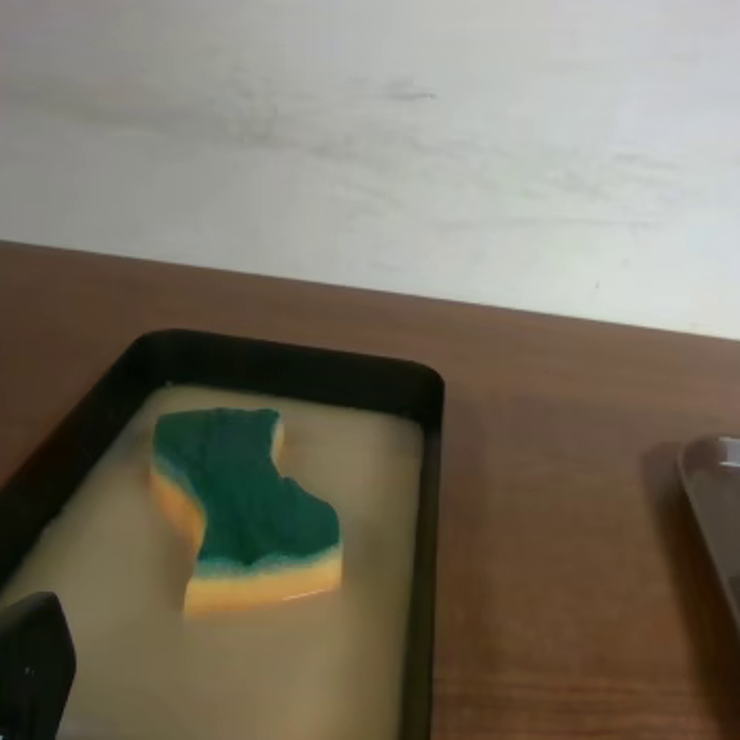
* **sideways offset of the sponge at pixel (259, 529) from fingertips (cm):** 6.6 left
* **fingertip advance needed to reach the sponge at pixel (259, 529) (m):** 0.167
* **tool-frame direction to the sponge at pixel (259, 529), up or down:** down
